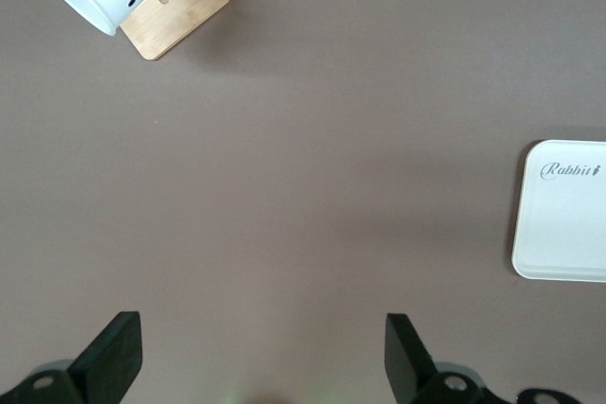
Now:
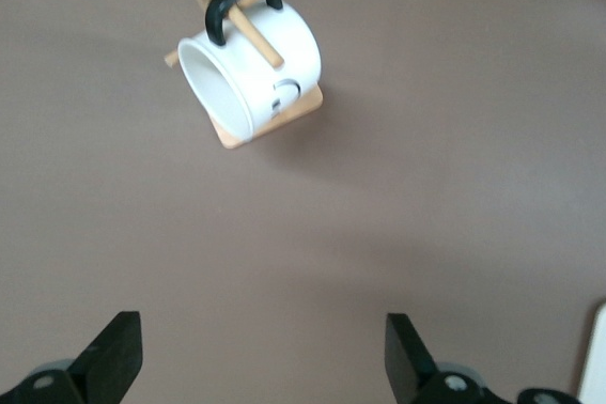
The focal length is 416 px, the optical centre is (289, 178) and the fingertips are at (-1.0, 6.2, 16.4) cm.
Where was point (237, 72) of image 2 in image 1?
out of view
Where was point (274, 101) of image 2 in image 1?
out of view
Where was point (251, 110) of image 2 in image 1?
[98, 2]
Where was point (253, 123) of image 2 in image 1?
[108, 16]
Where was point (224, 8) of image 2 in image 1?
out of view
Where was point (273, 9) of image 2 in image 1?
out of view
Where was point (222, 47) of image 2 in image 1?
out of view
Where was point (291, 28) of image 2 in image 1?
out of view
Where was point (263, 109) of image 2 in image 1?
out of view
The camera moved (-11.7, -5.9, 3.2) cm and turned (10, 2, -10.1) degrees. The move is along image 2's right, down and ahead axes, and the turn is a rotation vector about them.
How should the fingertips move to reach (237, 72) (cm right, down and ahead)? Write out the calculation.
Same point in image 1: out of view, so can't triangulate
Estimated depth ≈ 30.9 cm
Right of the camera = (x − centre x) × depth ÷ focal length = (237 − 289) × 30.9 ÷ 416 = -3.9 cm
Down from the camera = (y − centre y) × depth ÷ focal length = (72 − 178) × 30.9 ÷ 416 = -7.9 cm
From the fingertips = (right, down, depth) − fingertips = (-3.9, -7.9, 30.9) − (-1.0, 6.2, 16.4) = (-2.9, -14.1, 14.5) cm
Between the fingers? no
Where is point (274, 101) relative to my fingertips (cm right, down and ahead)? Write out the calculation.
Same point in image 1: out of view, so can't triangulate
Estimated depth ≈ 33.1 cm
Right of the camera = (x − centre x) × depth ÷ focal length = (274 − 289) × 33.1 ÷ 416 = -1.2 cm
Down from the camera = (y − centre y) × depth ÷ focal length = (101 − 178) × 33.1 ÷ 416 = -6.1 cm
From the fingertips = (right, down, depth) − fingertips = (-1.2, -6.1, 33.1) − (-1.0, 6.2, 16.4) = (-0.2, -12.3, 16.7) cm
Between the fingers? no
